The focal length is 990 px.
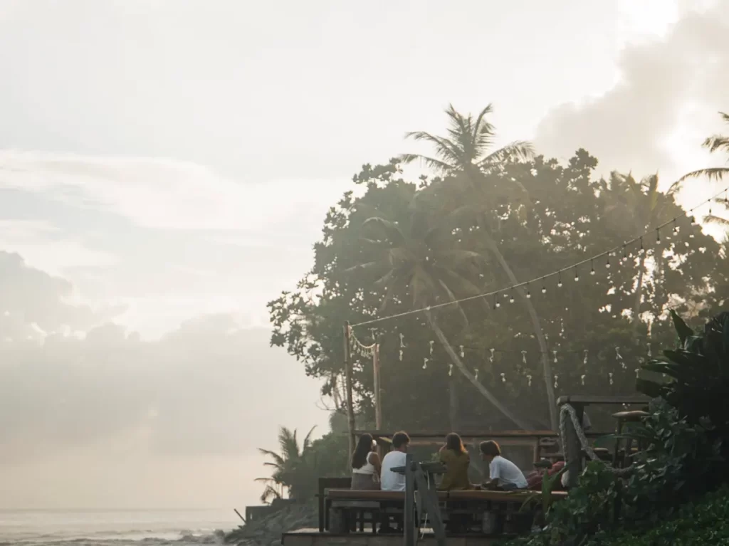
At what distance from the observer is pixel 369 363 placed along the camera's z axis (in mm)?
41188

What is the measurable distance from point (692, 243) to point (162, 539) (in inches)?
1799

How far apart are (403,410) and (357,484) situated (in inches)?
1192

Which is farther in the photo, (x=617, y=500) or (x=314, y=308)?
(x=314, y=308)

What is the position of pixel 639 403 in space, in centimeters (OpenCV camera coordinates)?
(344, 163, 1234)

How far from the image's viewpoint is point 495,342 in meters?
38.3

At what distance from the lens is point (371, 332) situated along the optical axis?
4047 cm

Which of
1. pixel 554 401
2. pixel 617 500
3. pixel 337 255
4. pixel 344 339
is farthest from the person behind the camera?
pixel 337 255

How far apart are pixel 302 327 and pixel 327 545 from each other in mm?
33435

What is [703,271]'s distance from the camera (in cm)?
4238

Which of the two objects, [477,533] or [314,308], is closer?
[477,533]

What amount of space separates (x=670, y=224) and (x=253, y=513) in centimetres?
2408

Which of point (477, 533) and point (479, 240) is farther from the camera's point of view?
point (479, 240)

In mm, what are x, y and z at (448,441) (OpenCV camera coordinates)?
(1036, 2081, 12234)

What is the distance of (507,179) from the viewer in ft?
134

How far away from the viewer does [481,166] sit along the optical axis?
133ft

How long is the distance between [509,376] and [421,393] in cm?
441

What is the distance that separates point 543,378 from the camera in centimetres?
3922

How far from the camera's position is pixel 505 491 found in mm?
11539

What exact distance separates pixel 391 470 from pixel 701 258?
34248 millimetres

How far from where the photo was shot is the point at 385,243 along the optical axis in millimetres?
41438

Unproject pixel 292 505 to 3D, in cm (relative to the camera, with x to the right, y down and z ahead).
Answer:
(-337, 1096, 4650)

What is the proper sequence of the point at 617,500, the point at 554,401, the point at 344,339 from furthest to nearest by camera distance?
the point at 554,401
the point at 344,339
the point at 617,500
